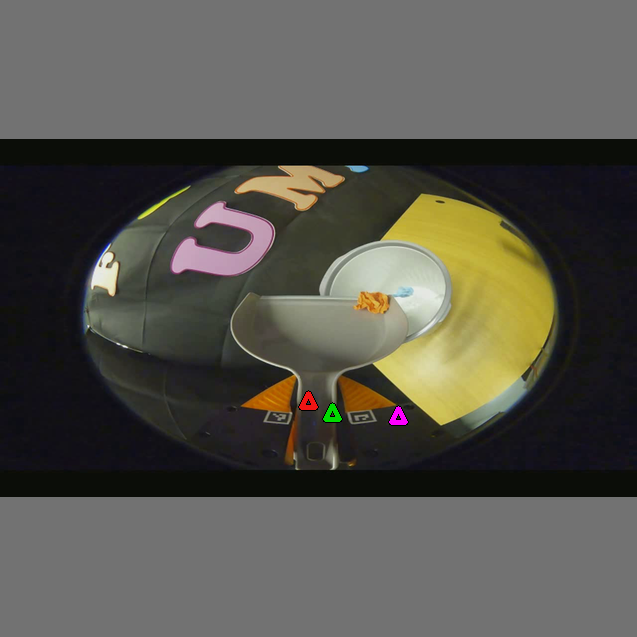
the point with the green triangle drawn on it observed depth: 9 centimetres
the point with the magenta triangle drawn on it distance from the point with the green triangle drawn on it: 4 centimetres
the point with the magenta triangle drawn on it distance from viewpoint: 6 centimetres
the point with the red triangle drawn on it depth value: 10 centimetres
